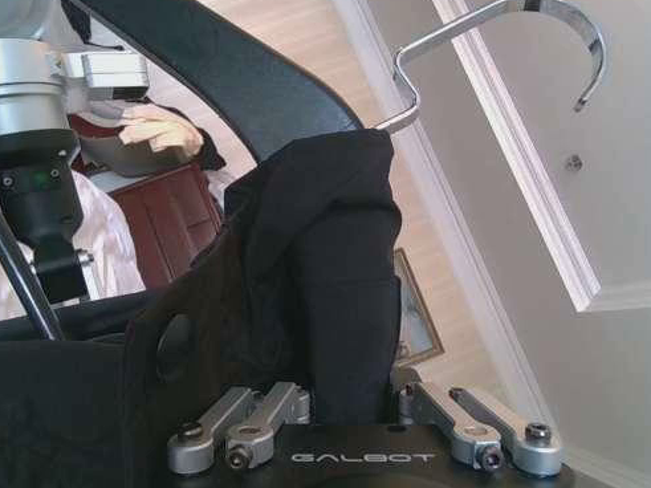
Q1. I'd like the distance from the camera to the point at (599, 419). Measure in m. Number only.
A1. 3.04

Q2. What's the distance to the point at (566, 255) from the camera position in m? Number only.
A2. 2.85

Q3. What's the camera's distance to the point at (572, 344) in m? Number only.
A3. 3.01

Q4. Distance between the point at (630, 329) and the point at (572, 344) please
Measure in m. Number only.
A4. 0.59

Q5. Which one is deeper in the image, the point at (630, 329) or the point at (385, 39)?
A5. point at (385, 39)

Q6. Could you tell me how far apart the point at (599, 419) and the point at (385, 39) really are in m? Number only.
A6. 3.02

